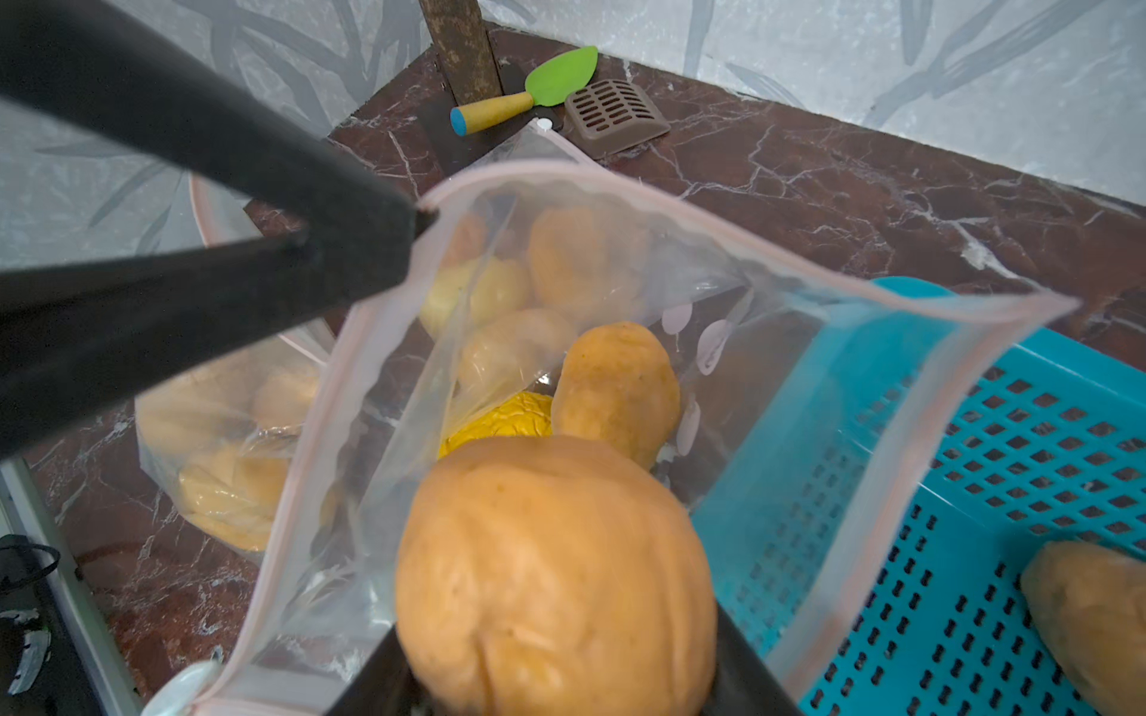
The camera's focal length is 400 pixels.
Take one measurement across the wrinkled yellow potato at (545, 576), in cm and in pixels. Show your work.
Physical size ≈ 5.0 cm
Opposite edges: (396, 576), (709, 576)
Size in the image = 709 - 396 = 313 px
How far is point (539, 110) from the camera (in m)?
0.47
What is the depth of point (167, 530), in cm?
32.3
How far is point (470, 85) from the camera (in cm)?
42.6
